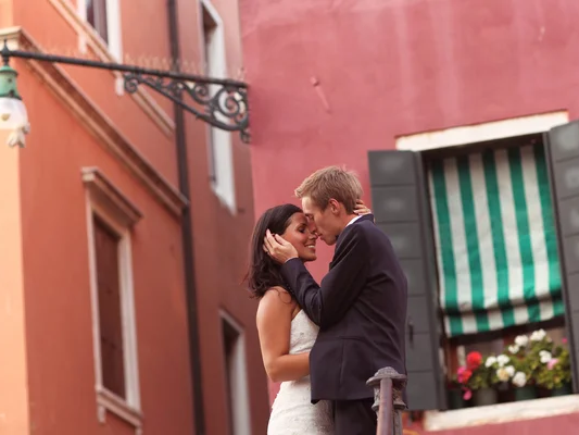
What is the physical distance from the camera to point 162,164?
2180cm

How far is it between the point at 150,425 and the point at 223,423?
2829 millimetres

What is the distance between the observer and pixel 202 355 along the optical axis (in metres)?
22.1

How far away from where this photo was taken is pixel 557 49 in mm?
15963

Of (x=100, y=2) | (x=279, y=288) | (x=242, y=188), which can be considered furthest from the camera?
(x=242, y=188)

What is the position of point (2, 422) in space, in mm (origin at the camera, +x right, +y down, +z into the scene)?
(-2115, 1510, 16159)

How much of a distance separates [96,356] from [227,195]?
6.60 m

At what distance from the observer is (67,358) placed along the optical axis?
17.5m

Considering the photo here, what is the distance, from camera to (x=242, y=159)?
84.6 ft

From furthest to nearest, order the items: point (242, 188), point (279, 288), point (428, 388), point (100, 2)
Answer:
1. point (242, 188)
2. point (100, 2)
3. point (428, 388)
4. point (279, 288)

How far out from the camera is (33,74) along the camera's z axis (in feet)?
58.4

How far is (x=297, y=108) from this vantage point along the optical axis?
16554 millimetres

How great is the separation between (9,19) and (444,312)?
4.34m

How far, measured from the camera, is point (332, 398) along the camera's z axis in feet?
26.9

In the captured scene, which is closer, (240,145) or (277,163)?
(277,163)

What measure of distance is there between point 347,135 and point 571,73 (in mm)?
1727

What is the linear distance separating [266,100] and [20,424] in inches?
120

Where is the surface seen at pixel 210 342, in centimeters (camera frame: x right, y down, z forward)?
(-82, 128, 2261)

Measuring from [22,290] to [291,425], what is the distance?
8551mm

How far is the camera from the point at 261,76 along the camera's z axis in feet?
54.9

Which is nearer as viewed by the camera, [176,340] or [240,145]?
[176,340]

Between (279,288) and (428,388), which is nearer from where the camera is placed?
(279,288)

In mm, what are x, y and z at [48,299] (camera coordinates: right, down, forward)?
(-1900, 646, 17262)
